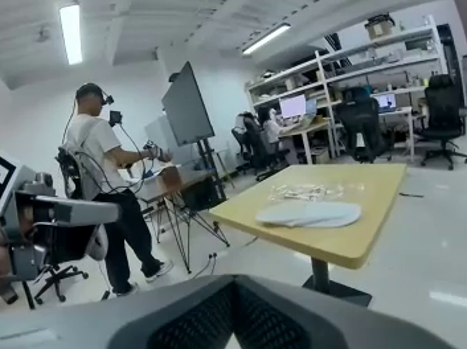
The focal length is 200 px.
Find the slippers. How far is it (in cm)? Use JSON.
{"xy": [308, 216], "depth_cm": 51.0}
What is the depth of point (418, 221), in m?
1.263
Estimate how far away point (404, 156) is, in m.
2.519
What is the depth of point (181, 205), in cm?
309.9
